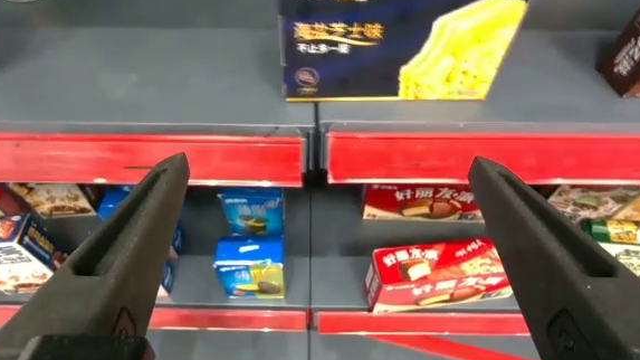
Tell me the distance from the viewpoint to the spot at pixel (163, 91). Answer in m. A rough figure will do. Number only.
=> 0.29
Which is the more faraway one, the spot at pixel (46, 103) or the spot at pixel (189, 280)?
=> spot at pixel (189, 280)
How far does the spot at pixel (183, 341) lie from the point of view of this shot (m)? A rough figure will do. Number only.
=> 0.80
